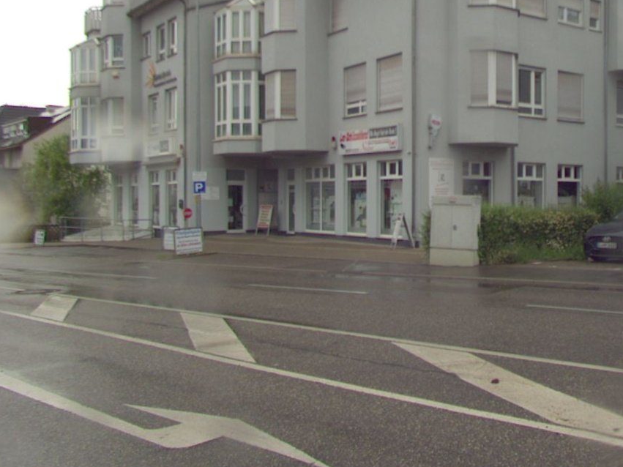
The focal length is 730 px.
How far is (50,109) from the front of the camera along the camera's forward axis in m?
73.2

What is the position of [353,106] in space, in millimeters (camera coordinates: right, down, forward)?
(1476, -4217, 24885)

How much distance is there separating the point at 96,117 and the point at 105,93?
5.80 feet

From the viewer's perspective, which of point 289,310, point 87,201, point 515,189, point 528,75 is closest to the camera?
point 289,310

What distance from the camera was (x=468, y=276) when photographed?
1592 cm

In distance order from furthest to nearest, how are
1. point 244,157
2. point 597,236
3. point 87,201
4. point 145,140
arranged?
point 87,201, point 145,140, point 244,157, point 597,236

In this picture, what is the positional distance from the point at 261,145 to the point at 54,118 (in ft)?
144

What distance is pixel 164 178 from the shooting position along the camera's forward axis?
3161 cm

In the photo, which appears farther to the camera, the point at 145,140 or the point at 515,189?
the point at 145,140

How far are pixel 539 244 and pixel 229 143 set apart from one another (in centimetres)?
1390

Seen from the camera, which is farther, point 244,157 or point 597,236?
point 244,157

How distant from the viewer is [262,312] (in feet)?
34.8

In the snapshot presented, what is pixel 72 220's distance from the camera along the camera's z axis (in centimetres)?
4336

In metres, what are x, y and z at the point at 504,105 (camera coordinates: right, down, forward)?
(6.30, -4.08, 23.16)

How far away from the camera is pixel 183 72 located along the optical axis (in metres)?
29.6

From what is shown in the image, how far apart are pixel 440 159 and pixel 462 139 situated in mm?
905

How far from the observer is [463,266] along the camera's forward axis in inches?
630

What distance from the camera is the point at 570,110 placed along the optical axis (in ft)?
82.5

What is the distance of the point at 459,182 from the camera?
73.6ft

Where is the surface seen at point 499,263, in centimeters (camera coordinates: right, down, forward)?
(423, 66, 1610)

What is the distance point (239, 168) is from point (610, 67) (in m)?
15.0

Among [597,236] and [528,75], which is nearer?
[597,236]

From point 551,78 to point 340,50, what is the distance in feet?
24.4
